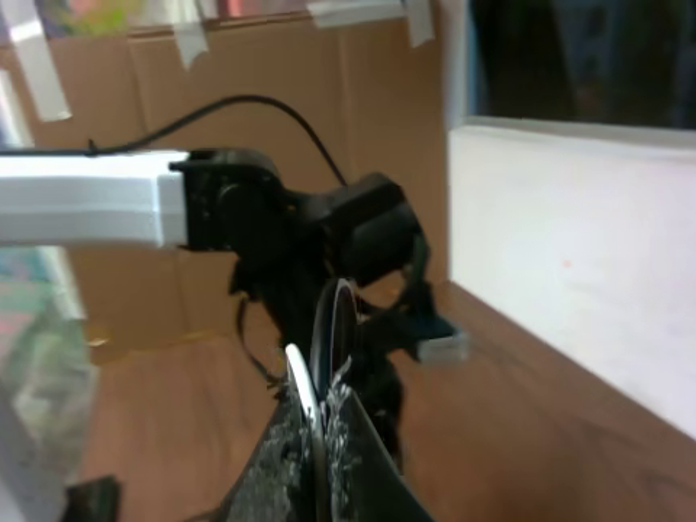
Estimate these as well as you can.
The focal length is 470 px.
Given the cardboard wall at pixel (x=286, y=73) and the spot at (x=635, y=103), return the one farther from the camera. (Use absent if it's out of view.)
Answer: The cardboard wall at pixel (x=286, y=73)
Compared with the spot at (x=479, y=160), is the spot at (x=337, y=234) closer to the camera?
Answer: Yes
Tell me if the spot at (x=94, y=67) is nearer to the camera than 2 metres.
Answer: Yes
